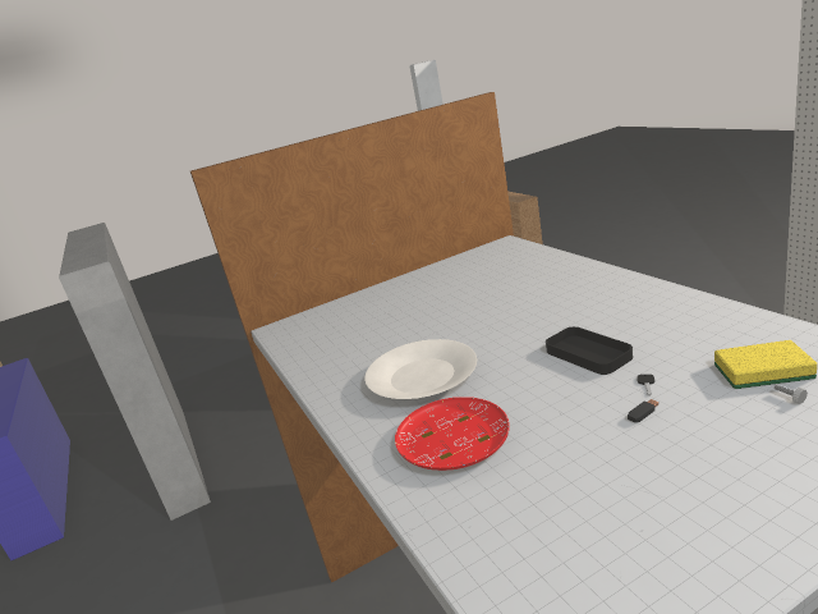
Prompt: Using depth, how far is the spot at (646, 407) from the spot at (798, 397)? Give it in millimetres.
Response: 178 millimetres

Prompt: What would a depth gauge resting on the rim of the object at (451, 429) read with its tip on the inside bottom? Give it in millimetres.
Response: 12 millimetres

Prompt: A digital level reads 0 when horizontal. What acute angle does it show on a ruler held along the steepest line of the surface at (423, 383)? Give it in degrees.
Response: 0 deg

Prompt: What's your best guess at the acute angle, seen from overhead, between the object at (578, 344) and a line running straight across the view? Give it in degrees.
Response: 56 deg

